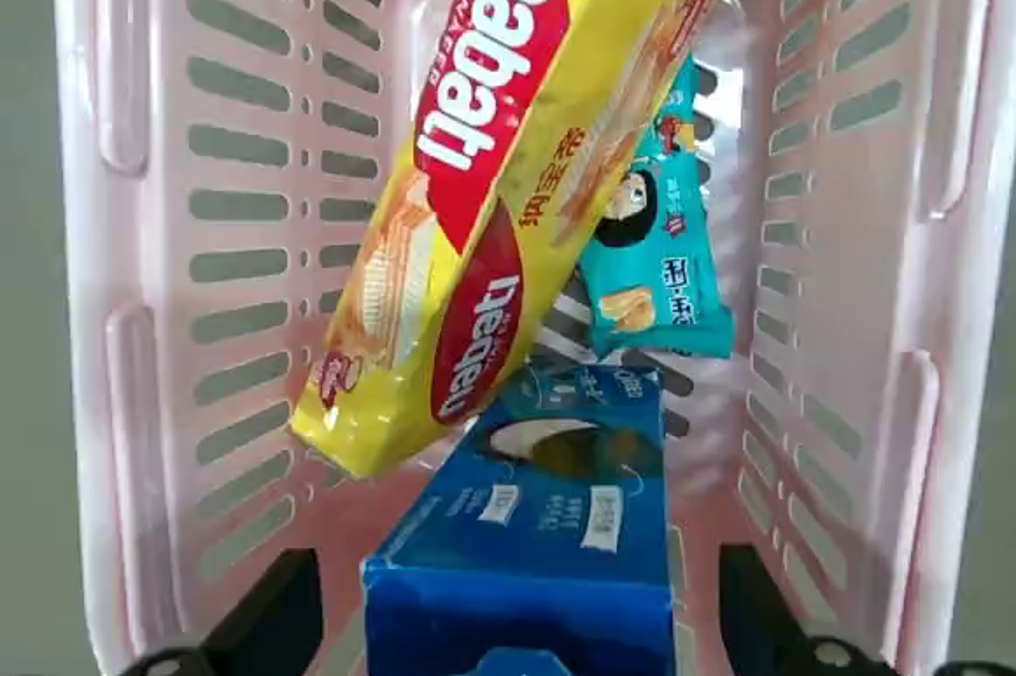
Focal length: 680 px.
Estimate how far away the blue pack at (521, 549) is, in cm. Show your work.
Real size: about 5.9 cm
Edge pixels: (371, 555), (668, 544)
Size in the image = sqrt((668 - 371)^2 + (555 - 544)^2) = 297 px
Depth = focal length * real size / size in the image = 680 * 5.9 / 297 = 13.5 cm
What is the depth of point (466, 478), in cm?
16.8
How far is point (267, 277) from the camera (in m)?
0.209
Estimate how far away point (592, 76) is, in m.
0.184
